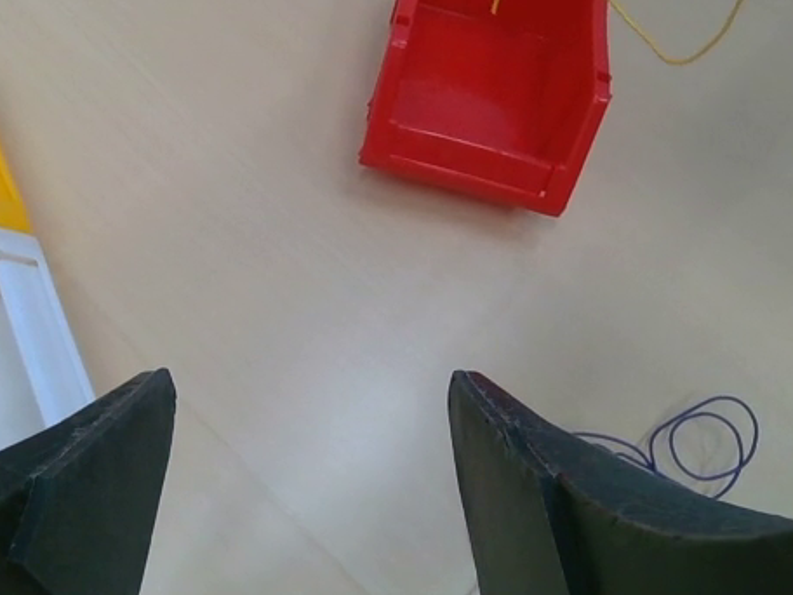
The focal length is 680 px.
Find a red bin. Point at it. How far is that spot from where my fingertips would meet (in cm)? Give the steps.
Where the fingertips would meet: pixel (310, 383), depth ≈ 14.9 cm
Red bin: pixel (489, 103), depth ≈ 44.4 cm
Forward = object depth - fingertip depth = 44.4 - 14.9 = 29.5 cm
Right of the fingertips ≈ 10.6 cm
Down from the fingertips ≈ -15.1 cm
Total distance = √(forward² + right² + down²) = √(29.5² + 10.6² + (-15.1)²) = 34.8 cm
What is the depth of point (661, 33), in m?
0.510
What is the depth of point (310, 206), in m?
0.394
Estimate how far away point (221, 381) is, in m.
0.342
